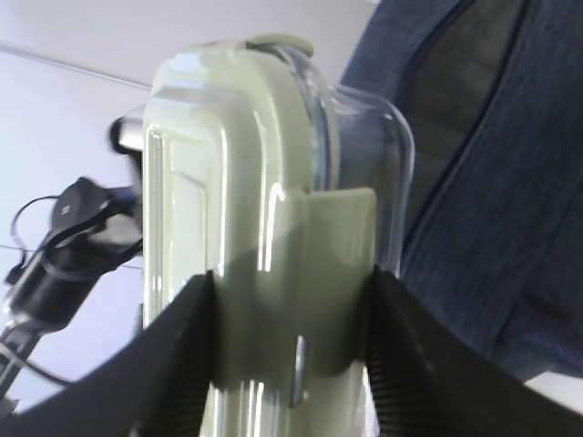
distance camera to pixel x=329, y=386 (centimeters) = 10.3
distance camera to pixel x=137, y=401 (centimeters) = 6.3
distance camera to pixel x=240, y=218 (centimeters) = 9.9
